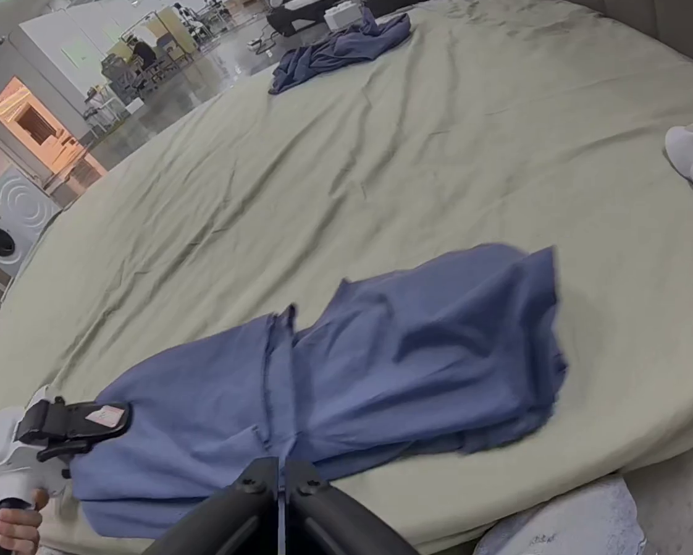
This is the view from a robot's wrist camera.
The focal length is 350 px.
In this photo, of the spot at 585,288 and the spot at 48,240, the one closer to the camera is the spot at 585,288.
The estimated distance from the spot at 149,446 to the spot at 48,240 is 45.7 inches.
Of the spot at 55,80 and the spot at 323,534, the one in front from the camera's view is the spot at 323,534.
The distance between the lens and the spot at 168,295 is 16.0 inches.
